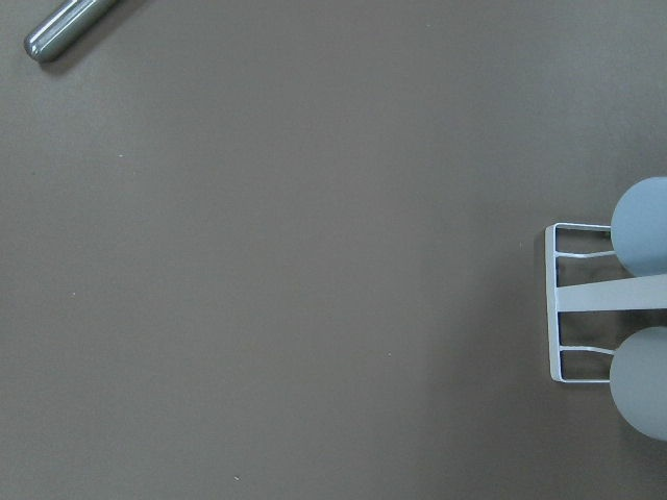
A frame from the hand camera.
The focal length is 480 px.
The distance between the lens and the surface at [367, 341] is 39 centimeters.
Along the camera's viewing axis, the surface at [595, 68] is 45 centimeters out.
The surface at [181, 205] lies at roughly 39 centimeters from the camera.
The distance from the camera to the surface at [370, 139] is 42 centimeters.
